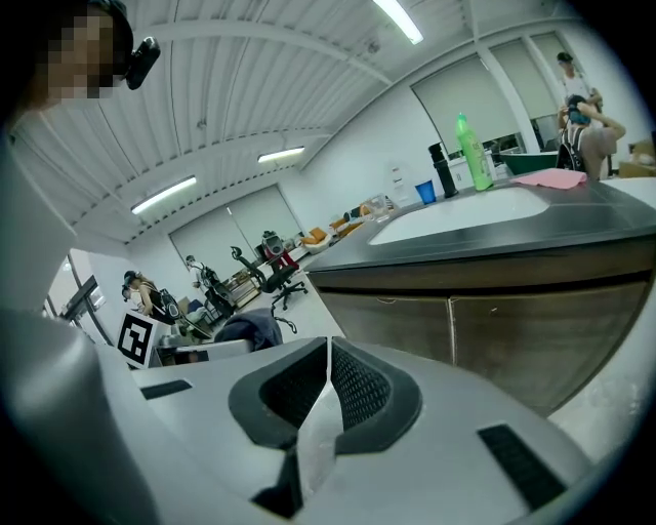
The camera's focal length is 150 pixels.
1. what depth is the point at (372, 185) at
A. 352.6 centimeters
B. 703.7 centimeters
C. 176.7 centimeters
A
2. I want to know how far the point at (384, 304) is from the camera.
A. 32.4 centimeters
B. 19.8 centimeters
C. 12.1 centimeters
A
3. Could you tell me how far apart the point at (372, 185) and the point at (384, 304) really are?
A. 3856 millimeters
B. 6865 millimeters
A
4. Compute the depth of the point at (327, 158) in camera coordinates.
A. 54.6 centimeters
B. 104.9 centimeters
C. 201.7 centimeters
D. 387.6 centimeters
D
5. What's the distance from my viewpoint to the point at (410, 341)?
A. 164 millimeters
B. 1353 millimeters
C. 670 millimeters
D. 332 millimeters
D
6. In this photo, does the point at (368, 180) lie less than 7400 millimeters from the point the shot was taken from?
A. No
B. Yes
B
